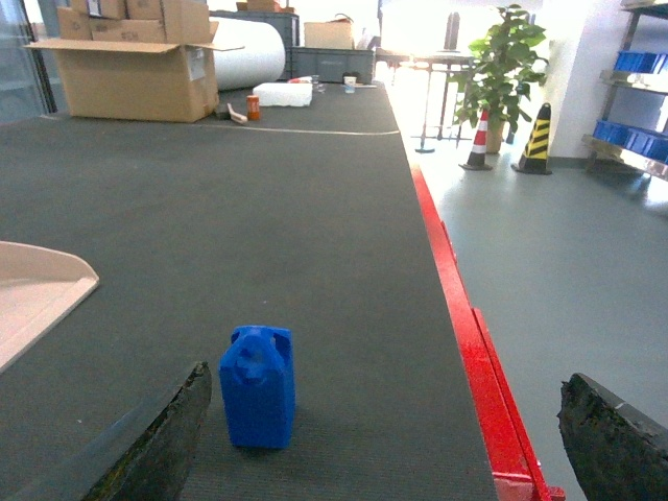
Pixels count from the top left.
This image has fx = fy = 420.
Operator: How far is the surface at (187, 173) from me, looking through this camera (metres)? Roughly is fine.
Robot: Around 0.95 metres.
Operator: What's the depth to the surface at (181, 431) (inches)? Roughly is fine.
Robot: 3 inches, roughly.
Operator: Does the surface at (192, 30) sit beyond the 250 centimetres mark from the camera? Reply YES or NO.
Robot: NO.
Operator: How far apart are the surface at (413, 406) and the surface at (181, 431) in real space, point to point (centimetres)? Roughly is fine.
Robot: About 31 centimetres, straight-line.
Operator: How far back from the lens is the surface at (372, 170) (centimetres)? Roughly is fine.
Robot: Looks like 102 centimetres.
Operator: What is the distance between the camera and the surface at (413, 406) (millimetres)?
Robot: Maybe 361 millimetres.
